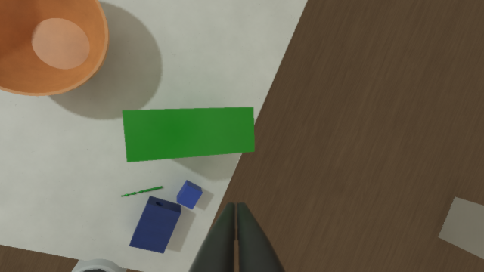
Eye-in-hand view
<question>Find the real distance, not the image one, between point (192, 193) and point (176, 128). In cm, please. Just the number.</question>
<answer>17.0</answer>
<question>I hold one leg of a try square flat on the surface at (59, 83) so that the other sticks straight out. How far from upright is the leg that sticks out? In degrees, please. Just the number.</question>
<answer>58</answer>
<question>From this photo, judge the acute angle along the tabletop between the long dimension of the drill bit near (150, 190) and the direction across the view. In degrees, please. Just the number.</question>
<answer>8</answer>
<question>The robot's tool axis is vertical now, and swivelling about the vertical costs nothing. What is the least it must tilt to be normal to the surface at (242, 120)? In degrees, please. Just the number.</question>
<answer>0</answer>
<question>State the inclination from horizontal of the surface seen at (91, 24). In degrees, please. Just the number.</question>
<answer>53</answer>
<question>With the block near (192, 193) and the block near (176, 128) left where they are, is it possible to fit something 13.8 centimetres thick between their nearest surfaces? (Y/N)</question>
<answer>N</answer>
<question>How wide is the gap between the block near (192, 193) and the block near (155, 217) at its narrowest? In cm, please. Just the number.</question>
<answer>1.2</answer>
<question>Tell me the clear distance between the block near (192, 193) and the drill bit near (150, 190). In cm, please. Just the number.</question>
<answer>3.1</answer>
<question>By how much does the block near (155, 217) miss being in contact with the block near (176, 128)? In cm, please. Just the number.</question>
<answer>9.6</answer>
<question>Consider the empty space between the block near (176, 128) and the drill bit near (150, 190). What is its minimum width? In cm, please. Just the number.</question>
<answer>8.0</answer>
